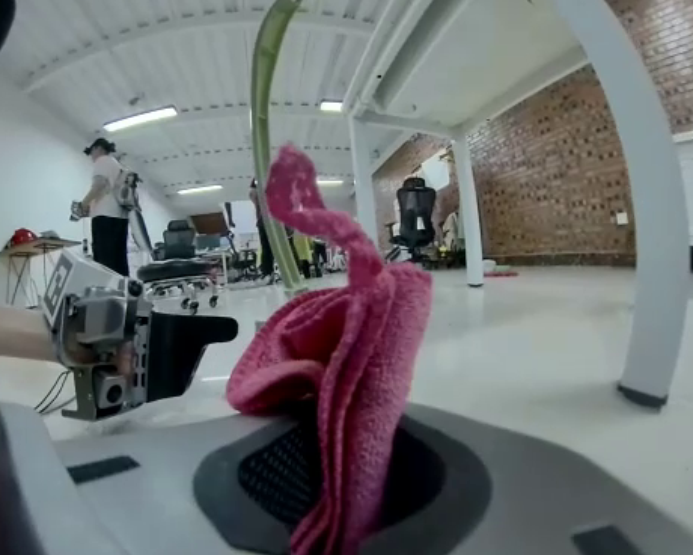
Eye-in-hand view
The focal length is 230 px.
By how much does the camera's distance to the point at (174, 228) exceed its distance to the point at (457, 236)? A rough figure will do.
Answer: 0.7 m
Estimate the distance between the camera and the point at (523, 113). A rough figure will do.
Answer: 1.8 m
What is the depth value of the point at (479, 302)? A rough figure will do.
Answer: 0.6 m
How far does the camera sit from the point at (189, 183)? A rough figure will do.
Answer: 5.2 m
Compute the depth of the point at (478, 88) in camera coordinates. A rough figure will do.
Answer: 0.6 m
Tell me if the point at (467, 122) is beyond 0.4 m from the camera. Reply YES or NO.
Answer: YES
